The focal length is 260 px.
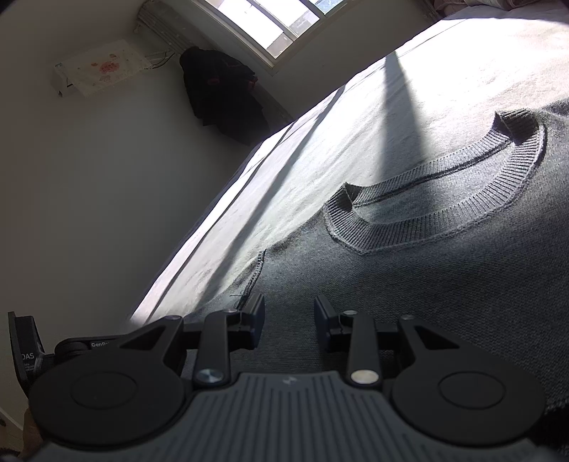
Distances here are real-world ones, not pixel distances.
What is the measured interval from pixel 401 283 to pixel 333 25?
2293mm

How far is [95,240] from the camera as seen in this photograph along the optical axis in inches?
51.34

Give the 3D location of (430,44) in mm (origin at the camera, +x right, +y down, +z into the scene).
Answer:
(393, -531, 507)

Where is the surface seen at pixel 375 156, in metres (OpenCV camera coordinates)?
(0.097, -0.089, 0.274)

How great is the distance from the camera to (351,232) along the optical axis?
0.647 ft

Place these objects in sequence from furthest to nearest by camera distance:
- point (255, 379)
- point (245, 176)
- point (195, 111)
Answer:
point (195, 111) → point (245, 176) → point (255, 379)

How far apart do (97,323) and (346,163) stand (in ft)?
5.145

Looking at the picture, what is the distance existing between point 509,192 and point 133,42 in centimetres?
289.6

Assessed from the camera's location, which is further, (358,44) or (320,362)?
(358,44)

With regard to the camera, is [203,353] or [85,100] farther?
[85,100]

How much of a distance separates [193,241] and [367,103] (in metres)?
0.694

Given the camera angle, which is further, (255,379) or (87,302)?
(87,302)

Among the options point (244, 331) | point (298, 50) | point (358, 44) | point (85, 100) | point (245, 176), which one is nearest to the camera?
point (244, 331)

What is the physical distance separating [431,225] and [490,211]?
0.130 ft

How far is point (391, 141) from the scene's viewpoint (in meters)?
0.269

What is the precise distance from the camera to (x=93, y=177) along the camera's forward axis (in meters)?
1.355

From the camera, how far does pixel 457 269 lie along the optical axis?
10.8 centimetres

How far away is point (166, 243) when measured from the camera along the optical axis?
64.30 inches

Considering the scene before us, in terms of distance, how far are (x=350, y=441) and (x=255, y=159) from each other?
4.290 feet

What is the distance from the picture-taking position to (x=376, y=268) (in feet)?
0.504

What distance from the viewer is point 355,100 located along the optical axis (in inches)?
23.65

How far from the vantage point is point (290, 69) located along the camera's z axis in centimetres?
200.2

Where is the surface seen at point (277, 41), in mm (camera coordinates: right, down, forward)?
(-93, -1779, 1937)
